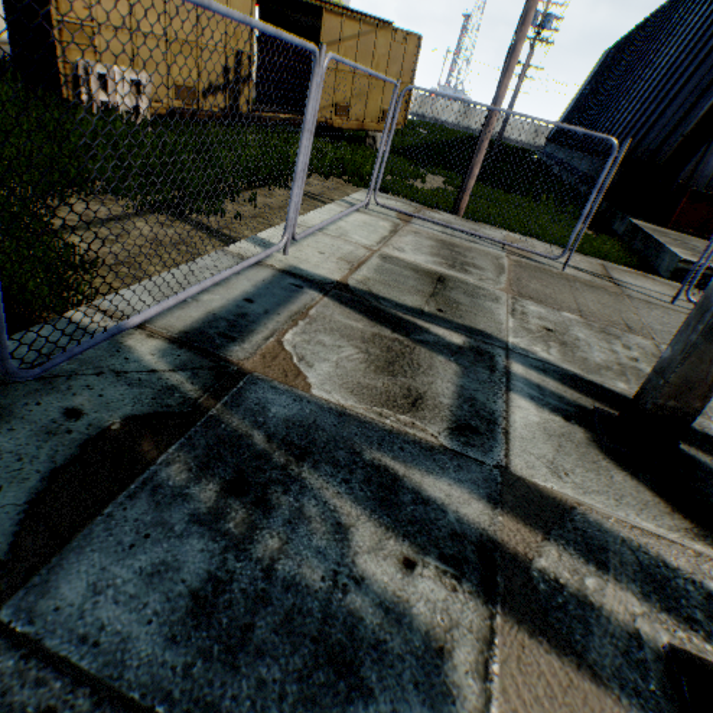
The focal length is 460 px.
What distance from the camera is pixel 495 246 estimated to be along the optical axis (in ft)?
28.7

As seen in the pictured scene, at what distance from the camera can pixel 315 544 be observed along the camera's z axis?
225 cm

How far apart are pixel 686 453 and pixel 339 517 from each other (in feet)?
10.3

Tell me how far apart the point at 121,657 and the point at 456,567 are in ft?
4.97

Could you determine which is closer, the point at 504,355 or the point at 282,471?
the point at 282,471

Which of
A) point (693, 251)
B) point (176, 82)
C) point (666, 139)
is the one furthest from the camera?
point (666, 139)

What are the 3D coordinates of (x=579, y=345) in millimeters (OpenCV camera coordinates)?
(2539, -131, 5392)

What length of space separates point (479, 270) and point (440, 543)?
210 inches

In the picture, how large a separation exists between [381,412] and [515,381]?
1566mm

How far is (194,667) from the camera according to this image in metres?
1.69

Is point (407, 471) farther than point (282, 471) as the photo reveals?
Yes

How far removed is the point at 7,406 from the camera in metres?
2.48

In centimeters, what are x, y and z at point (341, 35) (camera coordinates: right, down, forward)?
(-51, -1041, 1468)

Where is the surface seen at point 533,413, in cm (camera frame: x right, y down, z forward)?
(143, 46, 384)

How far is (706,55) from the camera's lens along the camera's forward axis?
1581 cm

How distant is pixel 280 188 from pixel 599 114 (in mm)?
28254

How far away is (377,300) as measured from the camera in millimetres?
5058

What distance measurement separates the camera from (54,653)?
161cm

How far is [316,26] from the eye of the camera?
1739cm

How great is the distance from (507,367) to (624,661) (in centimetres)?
262

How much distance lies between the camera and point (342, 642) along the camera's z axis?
1.90 metres

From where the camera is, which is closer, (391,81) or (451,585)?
(451,585)

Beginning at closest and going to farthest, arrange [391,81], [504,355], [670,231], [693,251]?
[504,355] < [391,81] < [693,251] < [670,231]
